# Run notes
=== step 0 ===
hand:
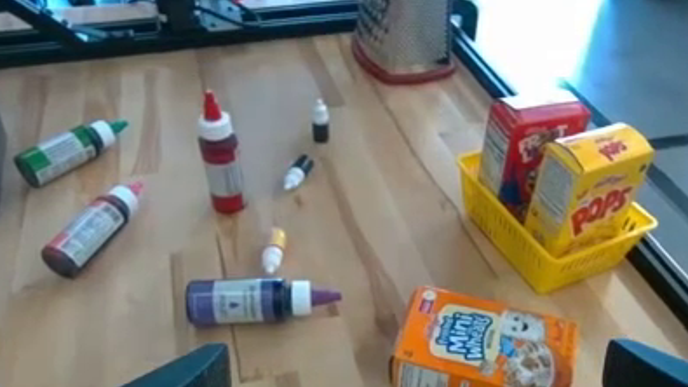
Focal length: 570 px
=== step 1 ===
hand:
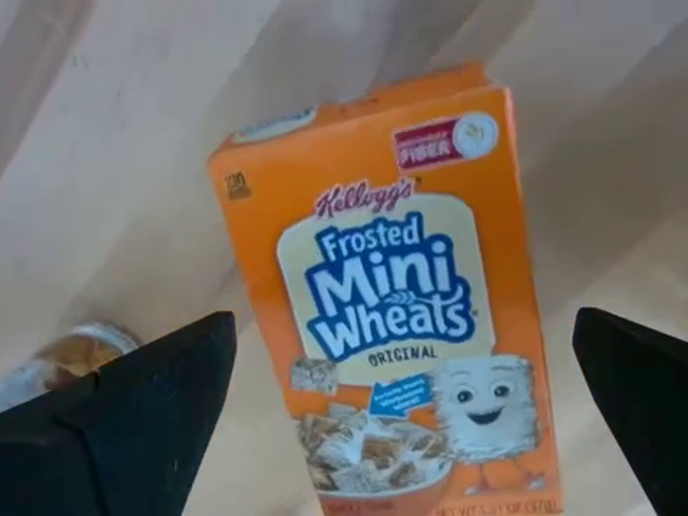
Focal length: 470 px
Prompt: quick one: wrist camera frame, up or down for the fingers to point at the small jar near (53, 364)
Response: down

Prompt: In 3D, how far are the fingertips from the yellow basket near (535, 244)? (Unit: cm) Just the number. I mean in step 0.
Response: 37.4

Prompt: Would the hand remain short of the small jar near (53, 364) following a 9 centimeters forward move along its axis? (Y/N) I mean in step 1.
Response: N.

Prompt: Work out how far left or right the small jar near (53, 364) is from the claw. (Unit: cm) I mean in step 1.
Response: 12.1 left

